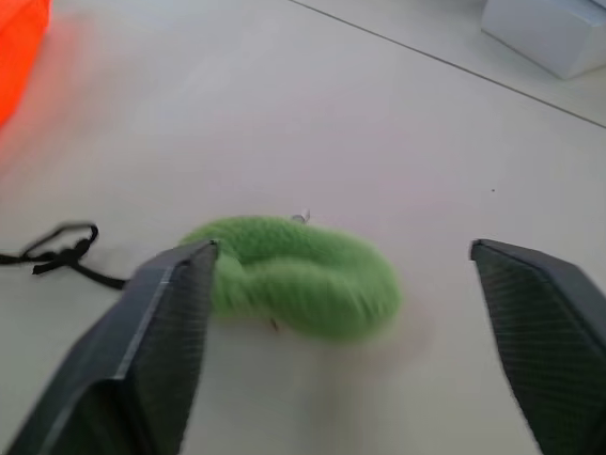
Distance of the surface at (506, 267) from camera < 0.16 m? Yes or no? yes
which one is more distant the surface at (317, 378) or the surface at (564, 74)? the surface at (564, 74)
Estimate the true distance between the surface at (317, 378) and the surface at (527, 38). 0.26 m
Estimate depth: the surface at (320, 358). 0.14 m
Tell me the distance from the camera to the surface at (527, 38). 0.27 m
